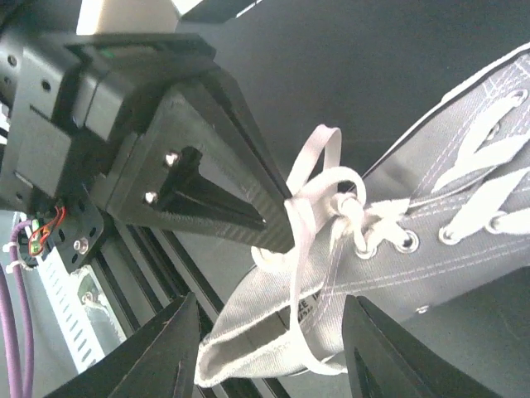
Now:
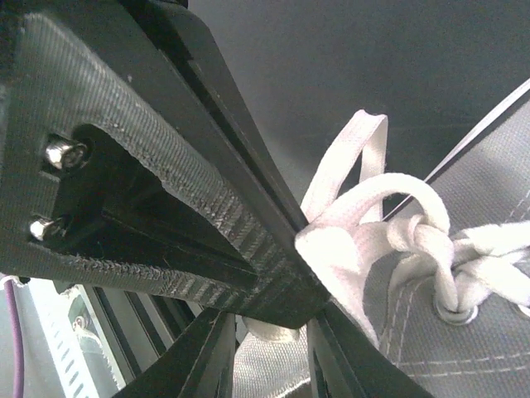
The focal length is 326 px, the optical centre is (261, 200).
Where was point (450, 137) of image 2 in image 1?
[383, 148]
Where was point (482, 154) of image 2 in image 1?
[395, 159]
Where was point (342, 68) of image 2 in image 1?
[311, 94]
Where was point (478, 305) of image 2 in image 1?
[377, 247]
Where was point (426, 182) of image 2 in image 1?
[362, 178]
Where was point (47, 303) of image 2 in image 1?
[56, 283]
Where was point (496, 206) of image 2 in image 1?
[400, 193]
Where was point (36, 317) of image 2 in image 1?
[45, 295]
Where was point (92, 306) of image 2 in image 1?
[99, 283]
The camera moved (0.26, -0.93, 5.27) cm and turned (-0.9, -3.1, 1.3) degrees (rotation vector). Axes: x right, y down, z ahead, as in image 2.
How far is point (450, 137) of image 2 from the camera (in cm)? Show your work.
Match in image 1: (383, 148)
Lens distortion: small
Corrected for the turn = (383, 148) rotated by (0.9, 3.1, -1.3) degrees = (403, 138)
Parallax in x = 403 − 450 = -47 px
Pixels from centre = 403 − 261 = 142 px
Depth = (focal length × move right − pixels from centre × move ahead) / parallax = (326 × 0.26 − 142 × 5.27) / (-47) = (84.76 − 748.34) / (-47) = -663.58 / (-47) = 14.1 cm
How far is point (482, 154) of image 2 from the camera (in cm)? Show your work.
Match in image 1: (395, 159)
Lens distortion: small
Corrected for the turn = (395, 159) rotated by (0.9, 3.1, -1.3) degrees = (415, 149)
Parallax in x = 415 − 482 = -67 px
Pixels from centre = 415 − 261 = 154 px
Depth = (focal length × move right − pixels from centre × move ahead) / parallax = (326 × 0.26 − 154 × 5.27) / (-67) = (84.76 − 811.58) / (-67) = -726.82 / (-67) = 10.8 cm
